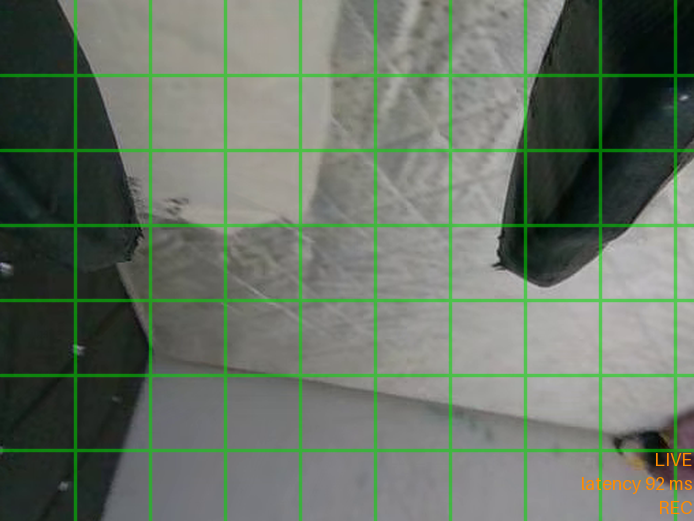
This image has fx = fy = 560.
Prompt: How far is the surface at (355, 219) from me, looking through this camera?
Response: 758 mm or so.

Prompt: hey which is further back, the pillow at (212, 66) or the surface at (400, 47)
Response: Probably the surface at (400, 47).

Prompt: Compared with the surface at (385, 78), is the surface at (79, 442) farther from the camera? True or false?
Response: true

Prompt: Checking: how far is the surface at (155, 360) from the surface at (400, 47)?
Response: About 982 mm.

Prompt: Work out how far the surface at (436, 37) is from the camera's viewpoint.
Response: Roughly 512 mm from the viewpoint.

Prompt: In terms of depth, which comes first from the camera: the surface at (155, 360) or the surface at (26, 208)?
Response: Going with the surface at (26, 208).

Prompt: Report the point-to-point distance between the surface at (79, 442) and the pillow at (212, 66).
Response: About 746 mm.

